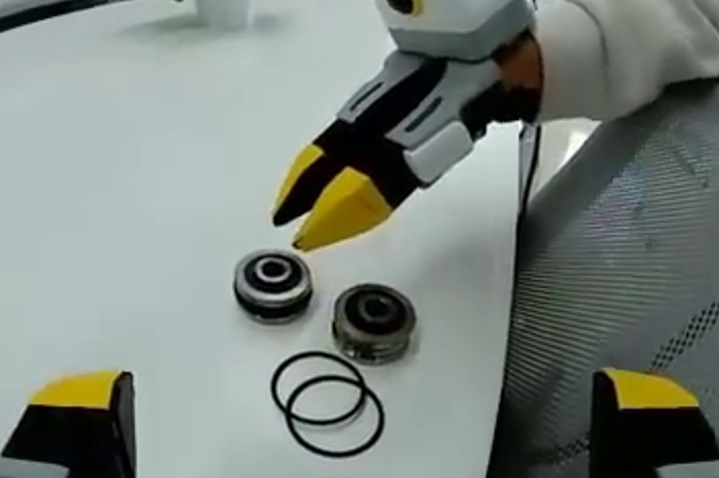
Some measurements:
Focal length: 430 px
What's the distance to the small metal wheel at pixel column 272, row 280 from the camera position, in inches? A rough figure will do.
9 inches.
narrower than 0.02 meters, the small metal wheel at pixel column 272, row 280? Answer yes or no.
No.
